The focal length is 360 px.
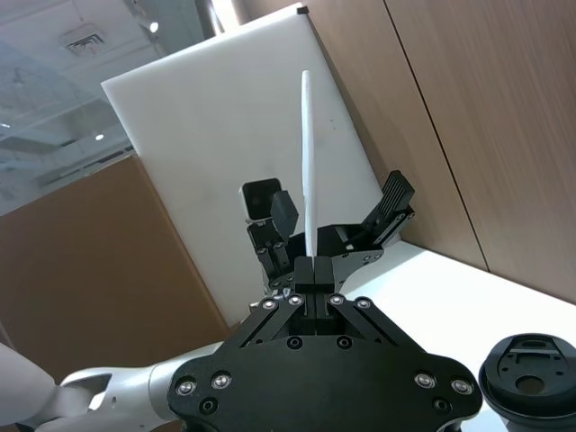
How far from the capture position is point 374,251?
0.865 ft

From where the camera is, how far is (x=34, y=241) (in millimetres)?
806

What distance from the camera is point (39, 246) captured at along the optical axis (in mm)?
809

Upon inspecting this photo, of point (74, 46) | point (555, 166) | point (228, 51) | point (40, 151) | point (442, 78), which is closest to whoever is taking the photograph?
point (555, 166)

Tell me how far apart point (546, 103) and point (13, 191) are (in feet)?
11.30

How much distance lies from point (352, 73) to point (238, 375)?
0.77 m

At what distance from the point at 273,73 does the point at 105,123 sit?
249.7 centimetres

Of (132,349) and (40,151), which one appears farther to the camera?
(40,151)

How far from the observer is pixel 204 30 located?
8.971 ft

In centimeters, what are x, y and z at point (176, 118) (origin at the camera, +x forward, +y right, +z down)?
(82.4, -26.4, -22.7)

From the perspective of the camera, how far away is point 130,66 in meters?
2.73

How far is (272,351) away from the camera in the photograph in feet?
0.38

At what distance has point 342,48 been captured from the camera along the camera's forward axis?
75.5 centimetres

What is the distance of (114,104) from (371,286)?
2.368ft

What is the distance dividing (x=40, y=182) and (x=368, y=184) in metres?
2.90

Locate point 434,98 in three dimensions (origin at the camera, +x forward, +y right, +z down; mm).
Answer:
(552, 227, -183)

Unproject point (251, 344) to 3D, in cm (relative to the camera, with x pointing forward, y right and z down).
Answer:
(13.3, -1.4, 4.8)

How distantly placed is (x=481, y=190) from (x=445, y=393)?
531 mm

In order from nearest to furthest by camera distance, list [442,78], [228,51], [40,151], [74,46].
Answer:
[442,78] < [228,51] < [74,46] < [40,151]

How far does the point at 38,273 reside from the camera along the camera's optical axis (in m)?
0.82

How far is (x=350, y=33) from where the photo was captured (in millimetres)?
690

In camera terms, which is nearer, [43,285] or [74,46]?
[43,285]

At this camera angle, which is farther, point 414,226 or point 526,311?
point 414,226
